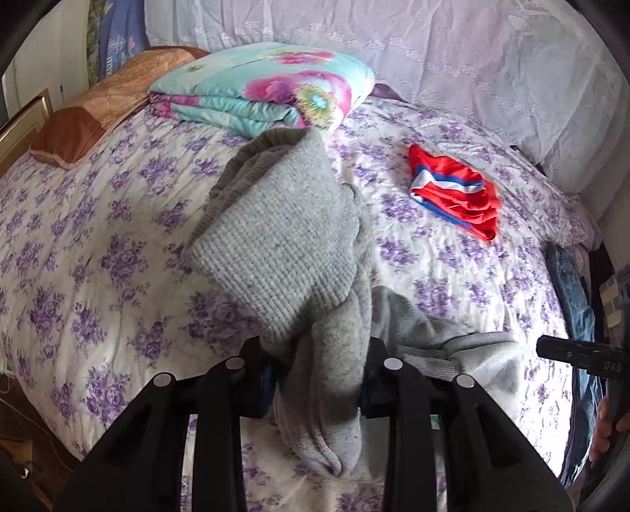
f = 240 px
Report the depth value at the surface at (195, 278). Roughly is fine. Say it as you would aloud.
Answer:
Ten inches.
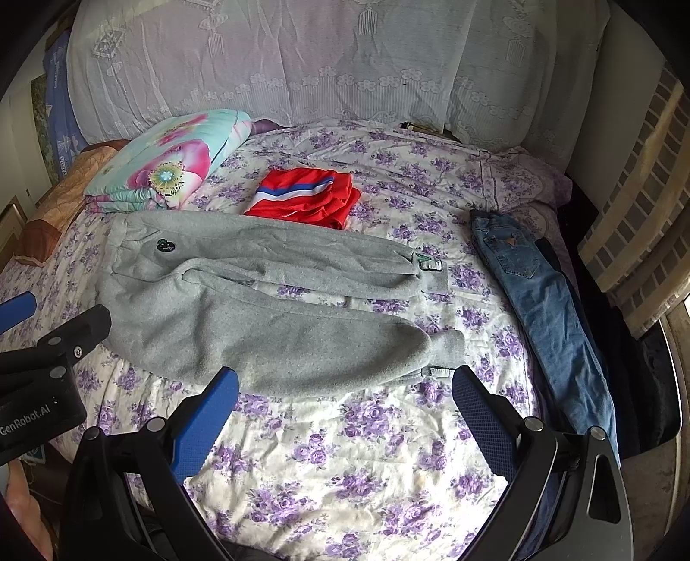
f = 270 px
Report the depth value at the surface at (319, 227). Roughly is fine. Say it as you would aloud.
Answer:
Twenty inches.
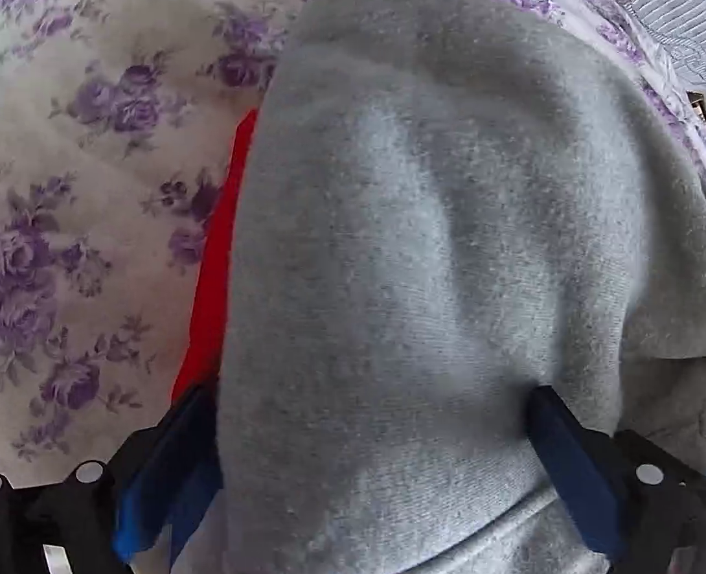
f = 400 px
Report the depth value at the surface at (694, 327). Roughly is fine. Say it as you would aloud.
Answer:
Four inches.
